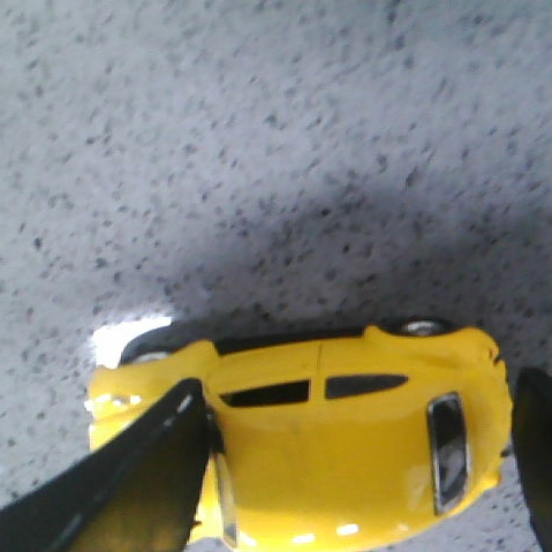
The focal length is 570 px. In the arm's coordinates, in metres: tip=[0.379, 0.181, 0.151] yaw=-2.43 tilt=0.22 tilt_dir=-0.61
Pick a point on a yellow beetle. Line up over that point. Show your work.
Yellow beetle: at (357, 439)
Going straight down, the gripper lands at: (372, 417)
Error right in the image ≈ -0.001 m
Error up in the image ≈ 0.000 m
Image right, in the arm's axes = (cos(yaw), sin(yaw)) = (cos(-2.43), sin(-2.43)) = (-0.757, -0.653)
Image up, in the arm's axes = (-sin(yaw), cos(yaw)) = (0.653, -0.757)
Move = error right * image right + error up * image up = -0.001 * (-0.757, -0.653) + 0.000 * (0.653, -0.757) = (0.001, 0.001) m
Goal = tip + move = (0.379, 0.181) + (0.001, 0.001) = (0.380, 0.182) m
Length of the move = sqrt(0.001^2 + 0.001^2) = 0.001 m
Lined up to begin with (within 0.02 m)? 0.001 < 0.02, so yes
